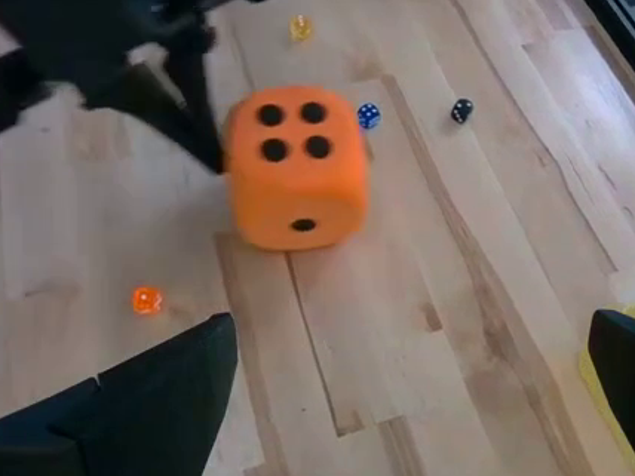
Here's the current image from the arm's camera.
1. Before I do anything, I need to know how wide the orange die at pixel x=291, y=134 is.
7.7 centimeters.
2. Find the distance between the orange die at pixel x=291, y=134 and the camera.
27.9 centimeters.
